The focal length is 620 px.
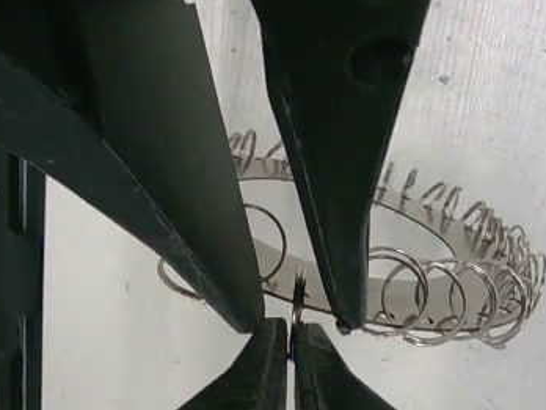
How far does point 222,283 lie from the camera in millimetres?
124

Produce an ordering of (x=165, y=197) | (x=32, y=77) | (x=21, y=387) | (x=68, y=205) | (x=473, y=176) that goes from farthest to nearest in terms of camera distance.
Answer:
(x=21, y=387) > (x=68, y=205) > (x=473, y=176) > (x=165, y=197) > (x=32, y=77)

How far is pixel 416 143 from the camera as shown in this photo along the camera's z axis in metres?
0.339

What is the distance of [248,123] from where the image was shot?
1.164 feet

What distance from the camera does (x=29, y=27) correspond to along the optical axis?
0.073 m

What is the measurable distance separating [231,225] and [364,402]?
5.6 centimetres

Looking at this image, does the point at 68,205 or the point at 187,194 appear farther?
the point at 68,205

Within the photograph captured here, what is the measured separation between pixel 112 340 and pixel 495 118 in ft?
0.888

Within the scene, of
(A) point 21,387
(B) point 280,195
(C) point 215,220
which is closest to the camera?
(C) point 215,220

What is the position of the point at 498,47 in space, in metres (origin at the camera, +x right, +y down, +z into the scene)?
(0.117, -0.081, 0.321)

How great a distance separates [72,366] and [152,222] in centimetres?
34.3

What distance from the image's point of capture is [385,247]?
0.352 metres

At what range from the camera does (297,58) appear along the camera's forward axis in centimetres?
7.6

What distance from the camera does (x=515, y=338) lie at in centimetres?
34.9

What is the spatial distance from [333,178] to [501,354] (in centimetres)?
30.1

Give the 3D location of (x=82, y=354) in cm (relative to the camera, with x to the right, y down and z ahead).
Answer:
(-12.7, 9.9, 40.9)

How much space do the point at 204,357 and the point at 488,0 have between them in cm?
26.4

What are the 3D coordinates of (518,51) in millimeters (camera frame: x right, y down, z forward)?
(127, -79, 320)

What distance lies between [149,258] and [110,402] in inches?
4.33

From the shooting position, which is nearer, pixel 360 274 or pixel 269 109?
pixel 360 274

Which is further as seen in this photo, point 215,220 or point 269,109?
point 269,109

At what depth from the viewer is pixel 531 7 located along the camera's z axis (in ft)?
1.032

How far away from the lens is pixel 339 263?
0.117 m
